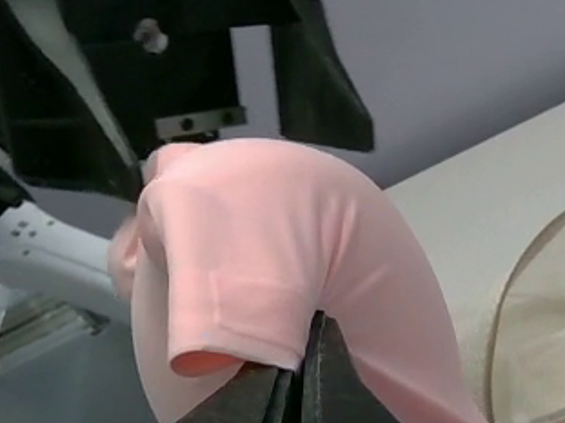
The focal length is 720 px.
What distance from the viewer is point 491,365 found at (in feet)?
1.49

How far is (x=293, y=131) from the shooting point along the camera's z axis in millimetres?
323

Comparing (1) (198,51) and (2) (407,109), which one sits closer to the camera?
(1) (198,51)

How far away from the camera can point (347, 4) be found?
2.449 ft

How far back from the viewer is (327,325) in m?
0.13

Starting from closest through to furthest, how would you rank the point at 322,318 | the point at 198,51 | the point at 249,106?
the point at 322,318 → the point at 198,51 → the point at 249,106

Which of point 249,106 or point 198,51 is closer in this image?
point 198,51

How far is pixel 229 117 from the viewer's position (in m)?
0.34

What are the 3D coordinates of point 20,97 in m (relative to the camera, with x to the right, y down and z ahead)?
(-0.098, -0.043, 0.278)

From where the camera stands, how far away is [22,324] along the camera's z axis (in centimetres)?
103.2

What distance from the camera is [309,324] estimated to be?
136 millimetres

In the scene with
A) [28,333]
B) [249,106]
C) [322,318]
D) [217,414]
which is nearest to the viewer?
[217,414]

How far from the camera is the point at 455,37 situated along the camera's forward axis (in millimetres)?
769

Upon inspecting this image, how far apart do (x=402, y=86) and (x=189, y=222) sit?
67.8 centimetres

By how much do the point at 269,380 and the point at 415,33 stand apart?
2.328ft

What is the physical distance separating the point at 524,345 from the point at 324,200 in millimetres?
363

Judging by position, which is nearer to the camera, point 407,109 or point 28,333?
point 407,109

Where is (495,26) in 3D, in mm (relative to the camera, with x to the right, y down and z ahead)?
(230, -200, 764)

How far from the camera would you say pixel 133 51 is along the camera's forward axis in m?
0.31

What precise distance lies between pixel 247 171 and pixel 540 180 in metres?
0.60

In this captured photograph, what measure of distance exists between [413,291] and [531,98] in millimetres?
706

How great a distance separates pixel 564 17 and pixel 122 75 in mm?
606

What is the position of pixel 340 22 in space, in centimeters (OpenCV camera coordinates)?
(6.2, -19.8, 75.7)
